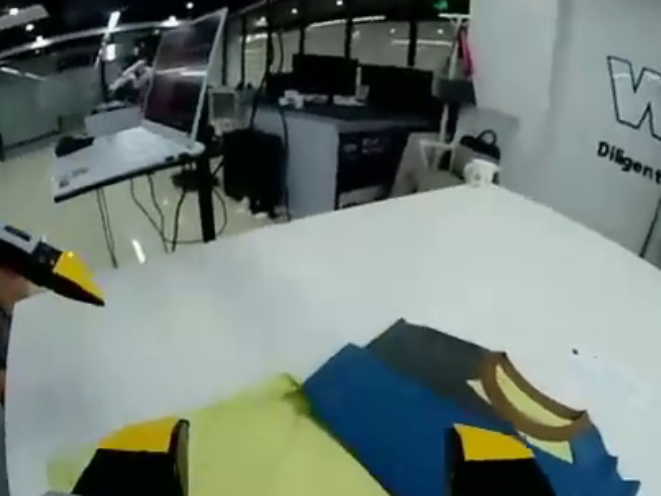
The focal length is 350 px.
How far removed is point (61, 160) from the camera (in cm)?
53.2

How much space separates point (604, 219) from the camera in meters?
1.876

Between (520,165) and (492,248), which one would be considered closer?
(492,248)

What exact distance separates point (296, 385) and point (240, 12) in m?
6.515

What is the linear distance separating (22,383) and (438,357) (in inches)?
17.41

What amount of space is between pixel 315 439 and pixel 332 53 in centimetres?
468.8

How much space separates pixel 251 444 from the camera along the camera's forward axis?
0.767ft

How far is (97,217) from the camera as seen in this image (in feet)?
7.707

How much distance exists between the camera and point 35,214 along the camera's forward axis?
2.366 meters

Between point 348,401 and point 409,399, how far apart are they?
0.184 feet

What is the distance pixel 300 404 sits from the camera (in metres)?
0.273

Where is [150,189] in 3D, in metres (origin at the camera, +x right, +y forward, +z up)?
(-1.677, 2.906, 0.567)

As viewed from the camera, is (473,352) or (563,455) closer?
(563,455)

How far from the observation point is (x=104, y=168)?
47.2cm

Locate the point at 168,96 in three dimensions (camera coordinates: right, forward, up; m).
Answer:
(-0.318, 0.591, 0.309)

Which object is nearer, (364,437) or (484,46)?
(364,437)

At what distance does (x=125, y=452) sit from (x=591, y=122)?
270.3cm

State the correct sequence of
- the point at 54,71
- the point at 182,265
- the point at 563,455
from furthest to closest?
1. the point at 54,71
2. the point at 182,265
3. the point at 563,455

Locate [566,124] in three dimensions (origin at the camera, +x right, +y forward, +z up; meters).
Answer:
(1.680, 1.930, 0.895)

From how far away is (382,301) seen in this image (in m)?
0.420

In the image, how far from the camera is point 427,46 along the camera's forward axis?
304.1cm

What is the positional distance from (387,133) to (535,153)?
3.384ft

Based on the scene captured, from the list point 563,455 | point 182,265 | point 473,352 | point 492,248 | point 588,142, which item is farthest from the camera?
point 588,142
